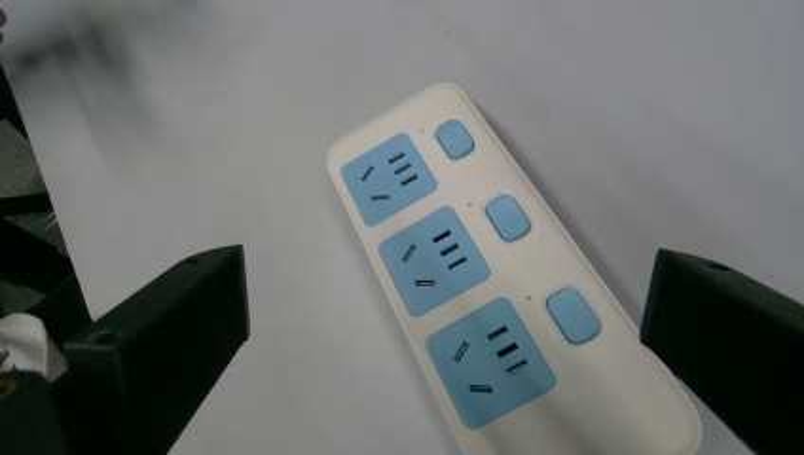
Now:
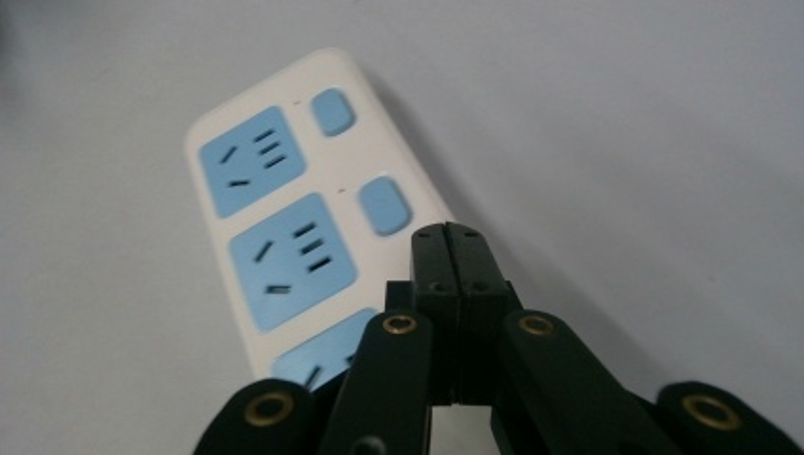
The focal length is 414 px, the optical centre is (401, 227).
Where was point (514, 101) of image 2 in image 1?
[598, 125]
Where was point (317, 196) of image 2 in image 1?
[450, 209]
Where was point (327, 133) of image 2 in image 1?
[452, 157]
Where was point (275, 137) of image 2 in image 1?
[407, 159]
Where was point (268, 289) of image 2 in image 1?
[416, 282]
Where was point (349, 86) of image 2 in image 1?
[467, 117]
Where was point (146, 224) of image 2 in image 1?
[280, 227]
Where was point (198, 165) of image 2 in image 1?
[342, 182]
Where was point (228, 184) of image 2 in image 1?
[370, 198]
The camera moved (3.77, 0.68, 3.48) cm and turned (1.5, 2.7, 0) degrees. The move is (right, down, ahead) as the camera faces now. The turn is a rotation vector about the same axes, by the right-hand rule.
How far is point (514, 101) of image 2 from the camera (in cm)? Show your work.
Match in image 1: (598, 125)
Lens distortion: small
Corrected for the turn = (598, 125) rotated by (-1.5, -2.7, 0) degrees = (573, 138)
Parallax in x = 573 - 514 = 59 px
Pixels from centre = 573 - 401 = 172 px
Depth = (focal length * move right - pixels from centre * move ahead) / parallax = (414 * 3.77 - 172 * 3.48) / 59 = (1560.78 - 598.56) / 59 = 962.22 / 59 = 16.3 cm
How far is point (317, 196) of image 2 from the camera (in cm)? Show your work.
Match in image 1: (450, 209)
Lens distortion: small
Corrected for the turn = (450, 209) rotated by (-1.5, -2.7, 0) degrees = (430, 220)
Parallax in x = 430 - 317 = 113 px
Pixels from centre = 430 - 401 = 29 px
Depth = (focal length * move right - pixels from centre * move ahead) / parallax = (414 * 3.77 - 29 * 3.48) / 113 = (1560.78 - 100.92) / 113 = 1459.86 / 113 = 12.9 cm
